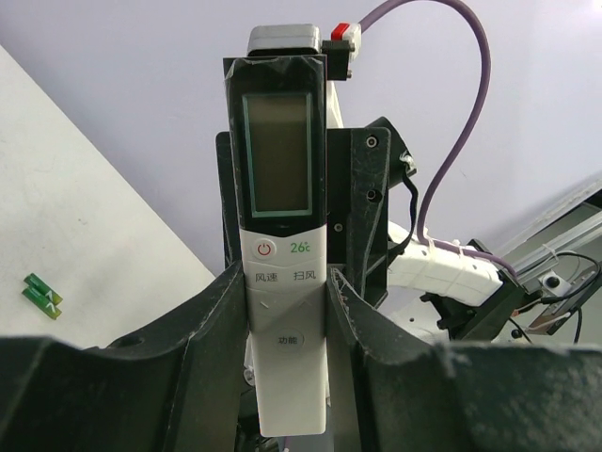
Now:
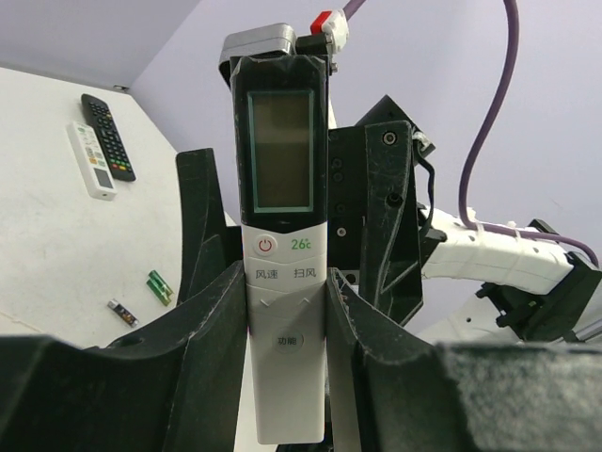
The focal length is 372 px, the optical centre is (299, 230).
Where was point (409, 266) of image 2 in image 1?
moved
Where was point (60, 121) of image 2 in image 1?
out of view
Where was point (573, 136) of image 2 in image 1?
[487, 112]
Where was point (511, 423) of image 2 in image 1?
on the gripper
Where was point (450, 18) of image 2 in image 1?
out of view
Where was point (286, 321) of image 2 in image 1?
moved
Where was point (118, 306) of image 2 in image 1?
out of view
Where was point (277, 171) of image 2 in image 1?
moved
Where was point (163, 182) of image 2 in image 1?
[29, 139]
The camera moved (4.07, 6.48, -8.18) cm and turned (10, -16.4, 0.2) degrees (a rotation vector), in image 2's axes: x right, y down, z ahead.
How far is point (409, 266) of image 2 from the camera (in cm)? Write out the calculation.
Same point in image 1: it moved, so can't triangulate
Estimated depth ≈ 20.6 cm
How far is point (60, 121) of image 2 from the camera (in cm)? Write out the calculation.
Same point in image 1: out of view, so can't triangulate
Estimated depth ≈ 59.0 cm
